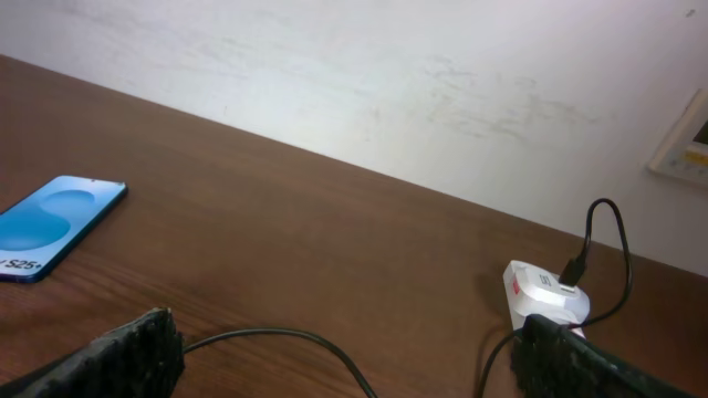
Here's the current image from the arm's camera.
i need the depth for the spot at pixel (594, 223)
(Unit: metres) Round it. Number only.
0.60
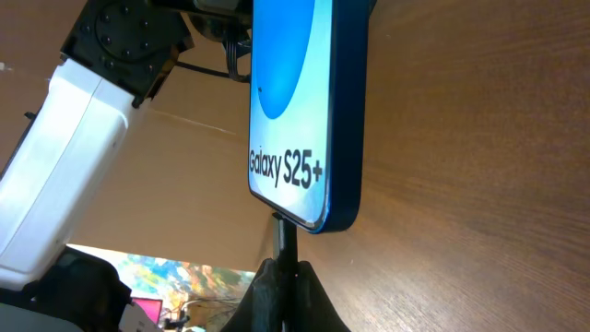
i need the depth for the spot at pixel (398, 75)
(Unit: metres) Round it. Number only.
0.48
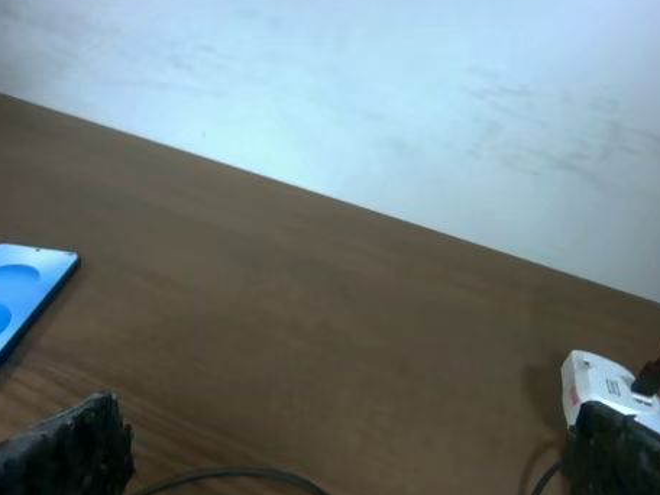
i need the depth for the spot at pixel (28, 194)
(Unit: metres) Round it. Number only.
0.52
